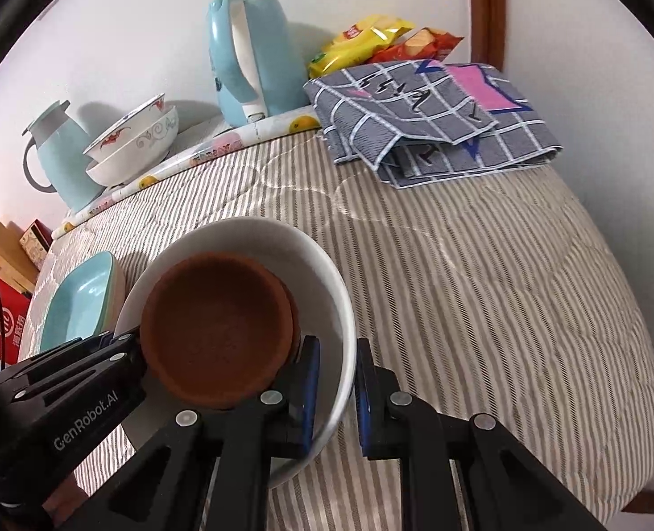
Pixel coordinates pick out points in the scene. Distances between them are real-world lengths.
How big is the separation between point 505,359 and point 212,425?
6.83 inches

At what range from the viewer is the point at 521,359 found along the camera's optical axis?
14.4cm

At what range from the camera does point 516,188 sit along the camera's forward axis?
22.6cm

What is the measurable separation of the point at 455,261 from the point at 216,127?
0.44 m

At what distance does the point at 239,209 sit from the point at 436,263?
0.642 feet

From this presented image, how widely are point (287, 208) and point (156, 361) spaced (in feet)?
0.62

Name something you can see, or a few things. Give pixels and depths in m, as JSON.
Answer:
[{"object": "round brown clay bowl", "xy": [219, 324], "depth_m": 0.123}]

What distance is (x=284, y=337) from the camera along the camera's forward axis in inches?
4.28

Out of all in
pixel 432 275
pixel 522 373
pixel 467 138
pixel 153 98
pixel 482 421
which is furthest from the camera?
pixel 153 98

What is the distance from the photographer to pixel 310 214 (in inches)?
9.68

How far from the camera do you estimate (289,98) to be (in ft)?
1.10

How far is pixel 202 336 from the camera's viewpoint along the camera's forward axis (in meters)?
0.12

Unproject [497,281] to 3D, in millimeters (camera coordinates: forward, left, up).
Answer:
(179, -128, -11)

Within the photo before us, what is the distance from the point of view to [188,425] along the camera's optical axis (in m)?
0.06

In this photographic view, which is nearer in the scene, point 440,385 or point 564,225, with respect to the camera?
point 440,385

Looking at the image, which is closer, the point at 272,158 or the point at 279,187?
the point at 279,187

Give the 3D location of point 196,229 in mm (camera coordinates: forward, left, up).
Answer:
(129, 67, 19)

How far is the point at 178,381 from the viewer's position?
0.323ft
